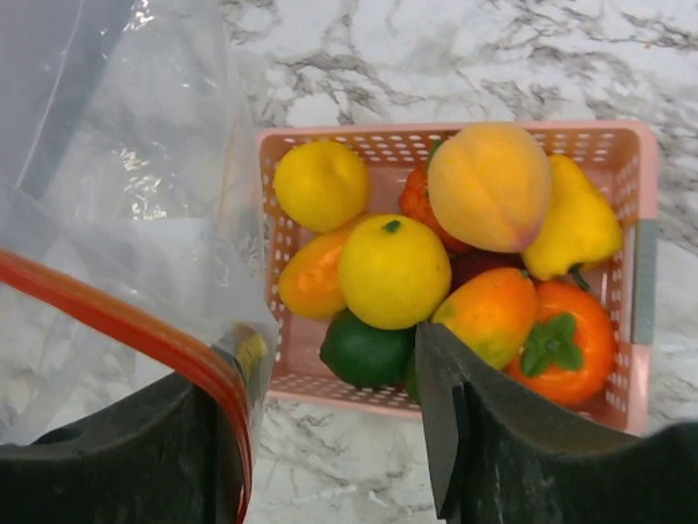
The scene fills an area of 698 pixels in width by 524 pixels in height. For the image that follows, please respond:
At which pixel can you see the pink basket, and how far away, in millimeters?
[386,145], 418 millimeters

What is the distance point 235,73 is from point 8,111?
24.8 cm

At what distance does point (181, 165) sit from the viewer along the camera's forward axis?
1.792 ft

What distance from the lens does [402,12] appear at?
1.593ft

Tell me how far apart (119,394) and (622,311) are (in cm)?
47.5

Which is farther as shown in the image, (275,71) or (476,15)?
(275,71)

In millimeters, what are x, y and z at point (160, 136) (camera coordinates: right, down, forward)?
(-199, -132, 559)

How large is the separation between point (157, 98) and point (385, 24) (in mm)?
253

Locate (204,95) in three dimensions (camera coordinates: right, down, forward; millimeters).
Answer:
(-149, -171, 546)

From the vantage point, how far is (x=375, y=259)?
0.348 meters

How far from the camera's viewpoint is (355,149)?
0.432 m

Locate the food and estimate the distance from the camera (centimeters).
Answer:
(393, 270), 34.4 centimeters

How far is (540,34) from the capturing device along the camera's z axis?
0.443 m

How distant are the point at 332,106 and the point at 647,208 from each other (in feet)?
0.950

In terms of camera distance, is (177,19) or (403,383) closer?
(403,383)

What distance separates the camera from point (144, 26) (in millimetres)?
581

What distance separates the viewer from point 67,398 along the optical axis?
1.857ft

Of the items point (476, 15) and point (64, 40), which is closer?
point (476, 15)

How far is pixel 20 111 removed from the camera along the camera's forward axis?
57.1 centimetres
